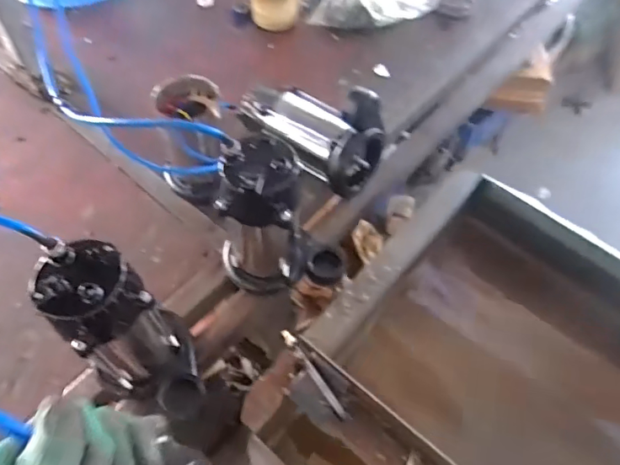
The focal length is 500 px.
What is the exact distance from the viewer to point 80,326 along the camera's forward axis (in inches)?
18.79

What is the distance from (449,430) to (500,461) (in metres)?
0.081

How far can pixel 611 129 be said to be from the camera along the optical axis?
189.9 centimetres

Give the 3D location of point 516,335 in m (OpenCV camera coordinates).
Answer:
(0.319, 0.159, 0.767)

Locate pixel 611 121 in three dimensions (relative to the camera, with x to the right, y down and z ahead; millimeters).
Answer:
(1148, -422, 1896)

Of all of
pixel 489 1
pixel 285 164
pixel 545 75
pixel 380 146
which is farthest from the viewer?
pixel 545 75

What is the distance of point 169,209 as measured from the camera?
76.6 cm

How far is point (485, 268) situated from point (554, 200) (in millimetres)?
1296

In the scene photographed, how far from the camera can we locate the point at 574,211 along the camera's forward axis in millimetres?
2010

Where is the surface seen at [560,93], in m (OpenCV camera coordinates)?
(1.076, -0.595, 2.136)

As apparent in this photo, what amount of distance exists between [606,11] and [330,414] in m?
2.056

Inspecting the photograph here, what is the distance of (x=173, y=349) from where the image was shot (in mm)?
627

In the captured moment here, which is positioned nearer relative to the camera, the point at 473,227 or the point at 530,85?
the point at 473,227

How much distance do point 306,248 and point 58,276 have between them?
34.9 cm

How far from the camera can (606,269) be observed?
0.806 metres

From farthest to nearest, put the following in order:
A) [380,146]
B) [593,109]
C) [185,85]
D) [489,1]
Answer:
[593,109] → [489,1] → [380,146] → [185,85]

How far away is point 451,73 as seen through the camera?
3.097ft

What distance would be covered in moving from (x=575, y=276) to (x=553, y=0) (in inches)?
24.38

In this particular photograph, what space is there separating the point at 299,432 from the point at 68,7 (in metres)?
0.945

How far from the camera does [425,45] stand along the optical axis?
97.6cm

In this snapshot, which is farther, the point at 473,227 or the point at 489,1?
the point at 489,1

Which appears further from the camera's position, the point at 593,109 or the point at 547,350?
the point at 593,109

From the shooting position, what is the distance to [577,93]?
2106 mm
